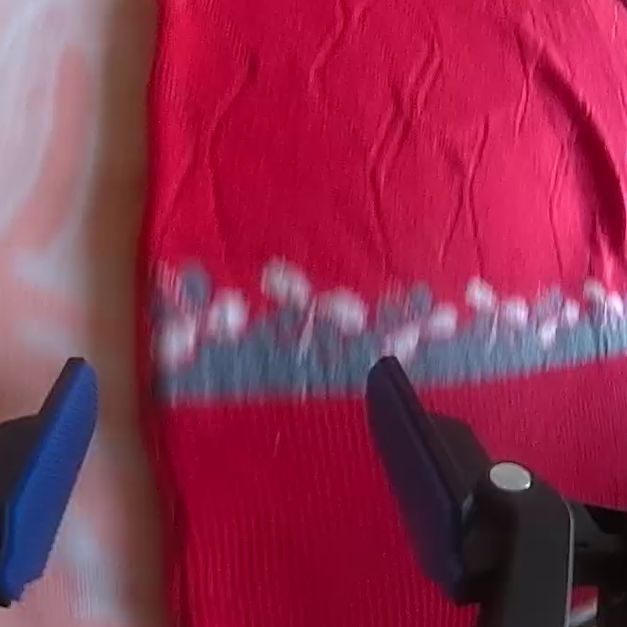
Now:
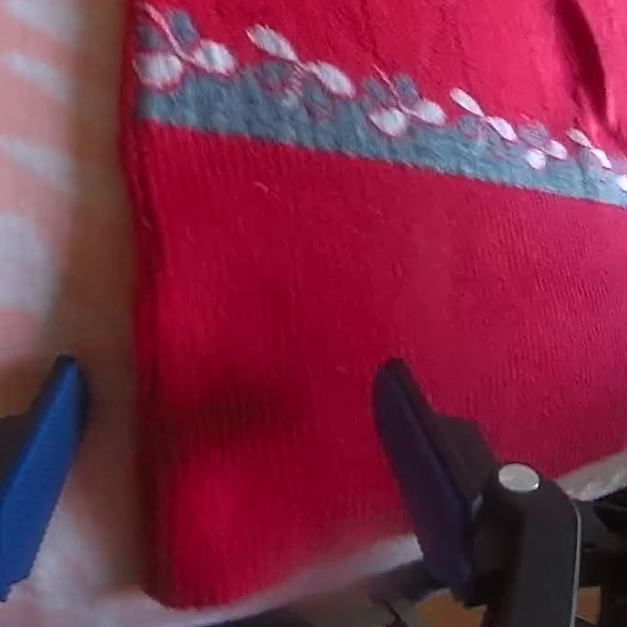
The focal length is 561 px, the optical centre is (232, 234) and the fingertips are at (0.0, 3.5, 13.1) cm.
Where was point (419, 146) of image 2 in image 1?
[428, 364]
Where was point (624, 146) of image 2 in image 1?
out of view
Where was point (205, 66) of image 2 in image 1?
[217, 331]
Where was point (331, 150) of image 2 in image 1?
[343, 391]
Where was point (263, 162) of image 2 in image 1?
[277, 419]
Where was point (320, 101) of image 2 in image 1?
[332, 344]
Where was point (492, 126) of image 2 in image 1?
[505, 317]
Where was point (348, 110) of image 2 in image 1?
[359, 346]
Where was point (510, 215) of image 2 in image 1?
[515, 408]
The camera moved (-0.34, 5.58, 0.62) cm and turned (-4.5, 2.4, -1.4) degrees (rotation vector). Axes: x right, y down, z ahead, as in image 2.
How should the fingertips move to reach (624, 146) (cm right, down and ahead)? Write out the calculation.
Same point in image 1: out of view, so can't triangulate
Depth by eye ≈ 23.5 cm
Right of the camera ≈ 20.2 cm
Down from the camera ≈ -4.5 cm
Offset = (right, down, depth) − fingertips = (20.2, -4.5, 23.5) − (0.0, 3.5, 13.1) = (20.2, -8.0, 10.4) cm
Is that point where the fingertips would close? no
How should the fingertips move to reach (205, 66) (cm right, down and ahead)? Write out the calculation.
Same point in image 1: (217, 331)
Lens distortion: small
Without the rotation = (217, 331) rotated by (4.5, -2.4, 1.4) degrees = (192, 286)
Parallax in y = 286 − 66 = 220 px
Pixels from centre = 286 − 234 = 52 px
Depth = (focal length × move down − pixels from centre × move ahead) / parallax = (561 × 5.58 − 52 × 0.62) / 220 = (3130.38 − 32.24) / 220 = 3098.14 / 220 = 14.1 cm
Right of the camera = (x − centre x) × depth / focal length = (205 − 232) × 14.1 / 561 = -0.7 cm
Down from the camera = (y − centre y) × depth / focal length = (66 − 234) × 14.1 / 561 = -4.2 cm
Offset = (right, down, depth) − fingertips = (-0.7, -4.2, 14.1) − (0.0, 3.5, 13.1) = (-0.7, -7.7, 1.0) cm
Is that point where the fingertips would close? no
